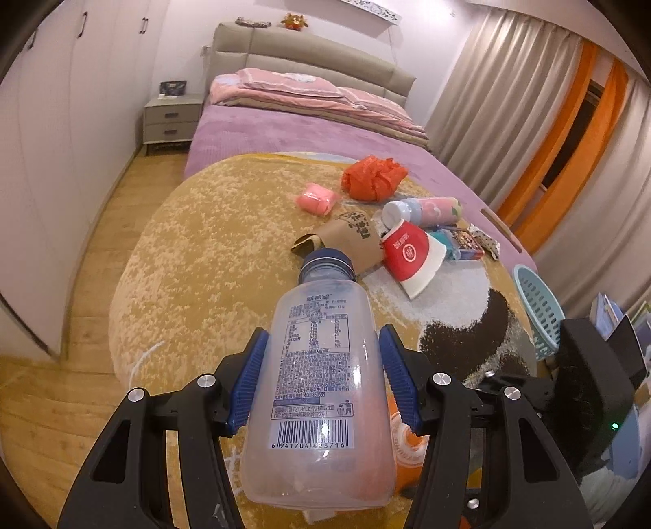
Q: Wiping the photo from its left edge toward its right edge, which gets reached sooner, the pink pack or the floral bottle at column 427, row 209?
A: the pink pack
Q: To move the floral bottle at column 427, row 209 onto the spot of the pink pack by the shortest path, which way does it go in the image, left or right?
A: left
